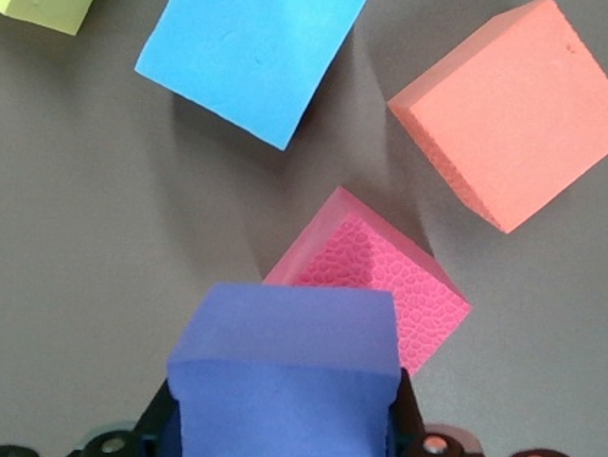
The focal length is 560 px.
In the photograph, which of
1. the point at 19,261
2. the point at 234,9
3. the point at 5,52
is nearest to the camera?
the point at 234,9

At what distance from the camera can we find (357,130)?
255mm

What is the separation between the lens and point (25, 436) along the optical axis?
0.29m

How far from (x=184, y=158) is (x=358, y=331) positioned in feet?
0.46

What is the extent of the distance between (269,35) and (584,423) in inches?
9.82

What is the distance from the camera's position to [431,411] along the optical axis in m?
0.29

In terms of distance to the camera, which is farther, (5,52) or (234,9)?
(5,52)

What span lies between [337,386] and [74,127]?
0.604 feet

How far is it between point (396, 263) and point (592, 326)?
136 mm

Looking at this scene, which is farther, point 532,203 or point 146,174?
point 146,174

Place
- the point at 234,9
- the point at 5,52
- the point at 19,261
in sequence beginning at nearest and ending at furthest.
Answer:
the point at 234,9 → the point at 5,52 → the point at 19,261

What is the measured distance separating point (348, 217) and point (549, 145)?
0.252 feet

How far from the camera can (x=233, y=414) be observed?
0.452 ft

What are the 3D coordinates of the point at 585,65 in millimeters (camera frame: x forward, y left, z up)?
(191, -99, 57)

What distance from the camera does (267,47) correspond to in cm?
19.0

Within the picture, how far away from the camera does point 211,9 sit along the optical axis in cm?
18.7

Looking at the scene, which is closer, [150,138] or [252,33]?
[252,33]

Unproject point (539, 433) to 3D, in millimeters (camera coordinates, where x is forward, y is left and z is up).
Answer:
(289, -122, -106)

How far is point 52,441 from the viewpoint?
290mm

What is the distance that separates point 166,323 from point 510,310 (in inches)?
6.63

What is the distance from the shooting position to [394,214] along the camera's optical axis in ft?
0.86

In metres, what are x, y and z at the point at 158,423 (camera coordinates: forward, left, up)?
(0.130, 0.033, -0.044)

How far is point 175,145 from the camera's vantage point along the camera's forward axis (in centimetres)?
25.6
